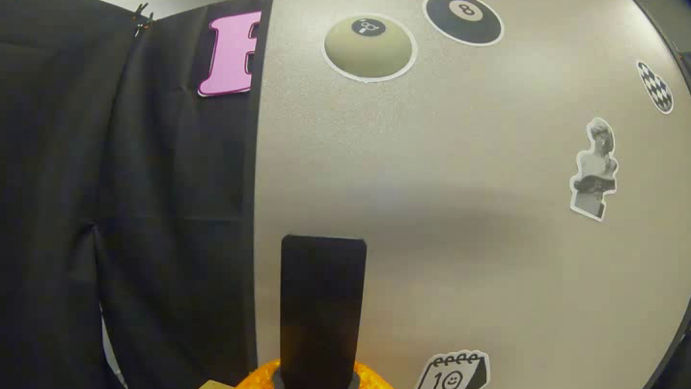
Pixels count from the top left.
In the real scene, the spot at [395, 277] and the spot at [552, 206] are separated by 0.09 m, point to point.
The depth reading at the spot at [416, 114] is 0.14 m.
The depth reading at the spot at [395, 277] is 0.14 m.
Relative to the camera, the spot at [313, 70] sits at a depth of 0.14 m.
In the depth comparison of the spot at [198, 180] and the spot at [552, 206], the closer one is the spot at [552, 206].
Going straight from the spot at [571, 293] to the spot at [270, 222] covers 0.17 m.
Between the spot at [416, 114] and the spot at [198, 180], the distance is 0.47 m.
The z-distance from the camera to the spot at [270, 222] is 0.14 m.
